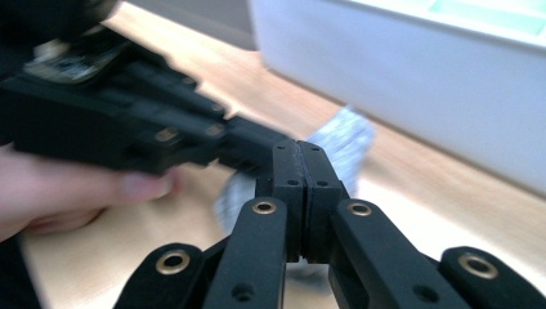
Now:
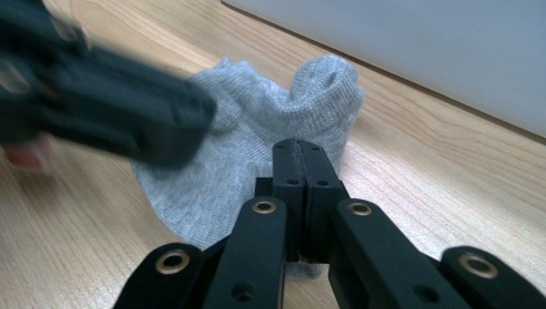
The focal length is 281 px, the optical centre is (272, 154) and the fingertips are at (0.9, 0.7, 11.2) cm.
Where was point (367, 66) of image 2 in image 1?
[390, 127]
